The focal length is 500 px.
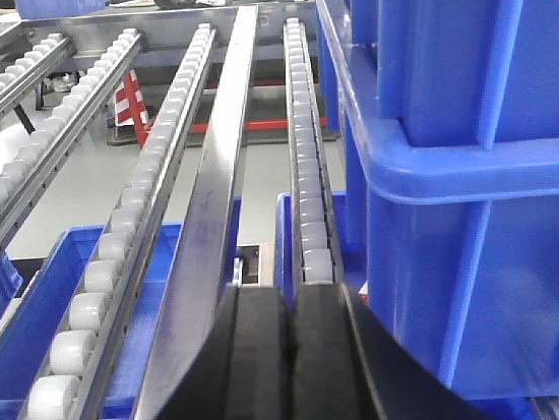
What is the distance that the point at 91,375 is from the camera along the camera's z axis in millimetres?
353

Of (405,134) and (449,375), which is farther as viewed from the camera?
(449,375)

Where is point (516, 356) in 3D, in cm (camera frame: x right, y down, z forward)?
(12.5, 7.7, 26.9)

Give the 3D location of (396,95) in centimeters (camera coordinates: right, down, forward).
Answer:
(5.0, -4.9, 21.1)

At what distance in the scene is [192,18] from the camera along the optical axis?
1023mm

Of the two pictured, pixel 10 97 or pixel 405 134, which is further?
pixel 10 97

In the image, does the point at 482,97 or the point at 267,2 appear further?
the point at 267,2

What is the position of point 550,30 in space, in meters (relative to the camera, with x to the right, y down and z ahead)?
(0.099, -0.066, 0.180)

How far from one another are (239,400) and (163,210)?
478 mm

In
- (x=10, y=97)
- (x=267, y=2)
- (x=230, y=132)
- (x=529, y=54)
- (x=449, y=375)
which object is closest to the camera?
(x=529, y=54)

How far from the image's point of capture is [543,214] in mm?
209

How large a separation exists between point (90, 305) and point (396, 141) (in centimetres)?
28.2

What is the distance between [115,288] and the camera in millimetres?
422

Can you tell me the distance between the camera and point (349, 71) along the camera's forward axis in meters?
0.274

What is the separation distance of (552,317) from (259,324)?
0.695 ft

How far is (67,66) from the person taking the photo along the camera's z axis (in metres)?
1.044

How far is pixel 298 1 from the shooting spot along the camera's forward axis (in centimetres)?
107.5

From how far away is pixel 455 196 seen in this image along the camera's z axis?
18.6 centimetres

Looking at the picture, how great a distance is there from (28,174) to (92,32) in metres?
0.571

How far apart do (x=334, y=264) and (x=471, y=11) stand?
0.272 m

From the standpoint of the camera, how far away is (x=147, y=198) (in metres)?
0.500

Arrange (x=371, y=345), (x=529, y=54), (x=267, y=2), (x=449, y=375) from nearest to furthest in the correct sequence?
(x=371, y=345)
(x=529, y=54)
(x=449, y=375)
(x=267, y=2)

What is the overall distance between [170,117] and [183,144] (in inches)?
2.24
